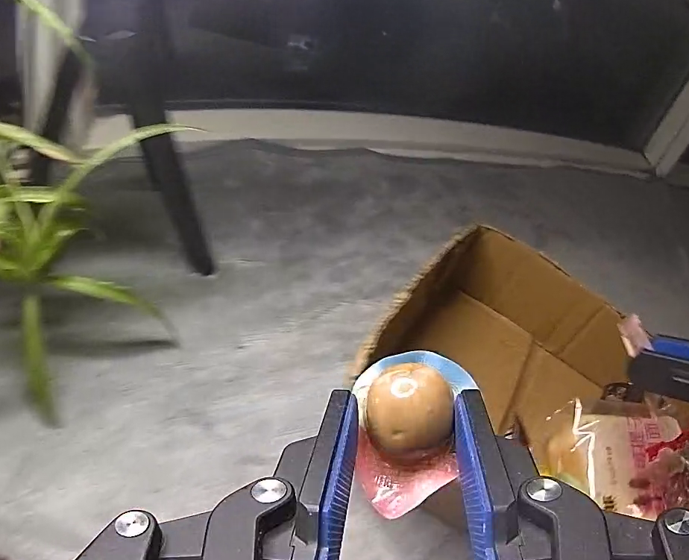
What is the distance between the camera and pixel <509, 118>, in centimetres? 52.3 centimetres.
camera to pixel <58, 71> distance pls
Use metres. 0.170 metres.
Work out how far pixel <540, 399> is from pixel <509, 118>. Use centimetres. 38.4 centimetres.
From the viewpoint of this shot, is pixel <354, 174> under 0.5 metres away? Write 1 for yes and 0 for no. 1
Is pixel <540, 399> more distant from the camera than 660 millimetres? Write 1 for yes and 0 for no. 0
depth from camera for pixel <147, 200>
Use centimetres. 31.3 centimetres.
